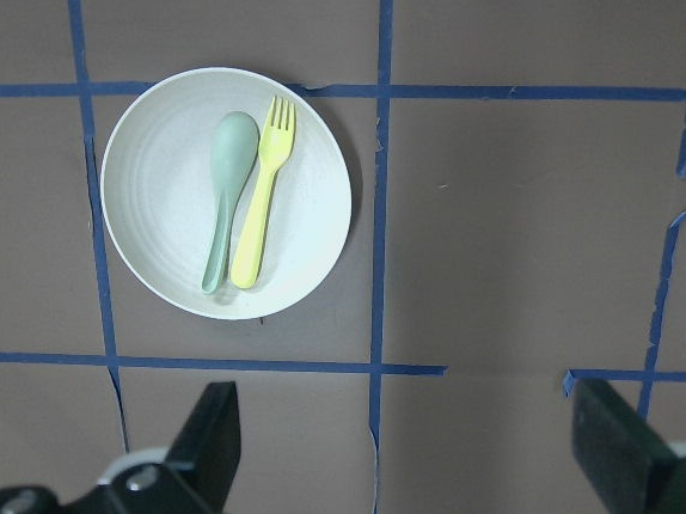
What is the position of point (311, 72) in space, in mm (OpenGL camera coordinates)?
(-25, 145, -441)

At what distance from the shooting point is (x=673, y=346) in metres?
0.471

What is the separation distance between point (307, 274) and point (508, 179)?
18.1 centimetres

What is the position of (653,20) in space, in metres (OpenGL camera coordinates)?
(0.232, 0.177, -0.408)

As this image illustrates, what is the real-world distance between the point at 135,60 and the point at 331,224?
0.202 meters

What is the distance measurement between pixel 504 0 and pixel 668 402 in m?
0.369

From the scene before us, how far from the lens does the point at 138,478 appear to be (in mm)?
99

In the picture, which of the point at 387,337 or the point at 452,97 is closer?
the point at 452,97

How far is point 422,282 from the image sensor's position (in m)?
0.476

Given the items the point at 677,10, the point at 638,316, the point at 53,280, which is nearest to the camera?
the point at 677,10

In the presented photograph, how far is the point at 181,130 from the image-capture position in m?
0.458

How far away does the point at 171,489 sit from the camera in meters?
0.098

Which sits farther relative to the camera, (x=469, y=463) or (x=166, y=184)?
(x=469, y=463)

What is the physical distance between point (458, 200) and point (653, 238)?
163 millimetres

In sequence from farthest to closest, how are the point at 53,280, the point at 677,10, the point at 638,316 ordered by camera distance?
the point at 53,280
the point at 638,316
the point at 677,10

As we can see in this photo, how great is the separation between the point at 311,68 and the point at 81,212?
23.1 cm

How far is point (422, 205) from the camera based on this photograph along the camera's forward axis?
0.459 metres

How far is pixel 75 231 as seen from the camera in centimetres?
49.1

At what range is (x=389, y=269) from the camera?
47.6cm

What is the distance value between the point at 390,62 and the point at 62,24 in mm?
258

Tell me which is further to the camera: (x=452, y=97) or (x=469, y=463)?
(x=469, y=463)

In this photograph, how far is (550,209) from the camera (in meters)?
0.450

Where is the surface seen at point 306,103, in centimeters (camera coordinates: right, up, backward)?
(-2.7, 11.6, -42.2)
